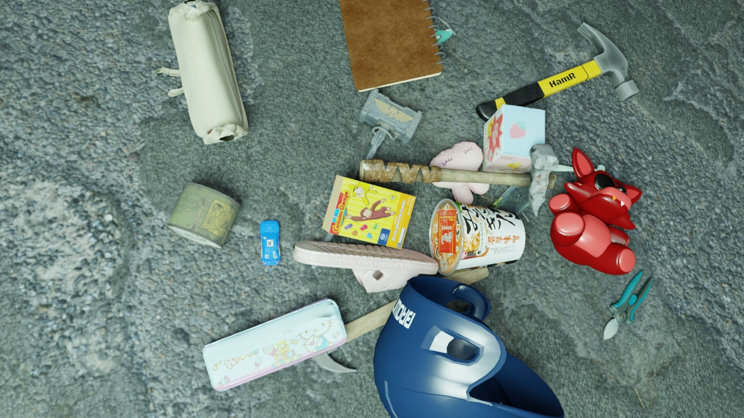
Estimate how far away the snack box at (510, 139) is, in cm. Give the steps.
Opposite edges: (514, 105), (514, 173)
Physical size ≈ 11.8 cm
Apparent size = 173 − 105 = 68 px
Focal length ≈ 530 px
Depth = focal length × physical size / apparent size = 530 × 11.8 / 68 = 92.0 cm
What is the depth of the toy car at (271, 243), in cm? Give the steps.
Opposite edges: (269, 220), (271, 272)
Physical size ≈ 8.2 cm
Apparent size = √((271 − 269)² + (272 − 220)²) = 52 px
Depth = focal length × physical size / apparent size = 530 × 8.2 / 52 = 83.6 cm
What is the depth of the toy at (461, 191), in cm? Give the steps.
Opposite edges: (462, 141), (462, 203)
Physical size ≈ 10.7 cm
Apparent size = 203 − 141 = 62 px
Depth = focal length × physical size / apparent size = 530 × 10.7 / 62 = 91.5 cm
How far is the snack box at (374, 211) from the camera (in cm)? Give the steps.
Opposite edges: (327, 205), (407, 227)
Physical size ≈ 13.3 cm
Apparent size = √((407 − 327)² + (227 − 205)²) = 83 px
Depth = focal length × physical size / apparent size = 530 × 13.3 / 83 = 84.9 cm
